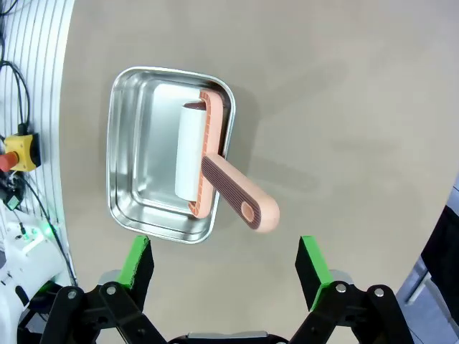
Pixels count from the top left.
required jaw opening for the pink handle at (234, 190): 1.0 inches.
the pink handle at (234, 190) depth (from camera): 7.6 inches.
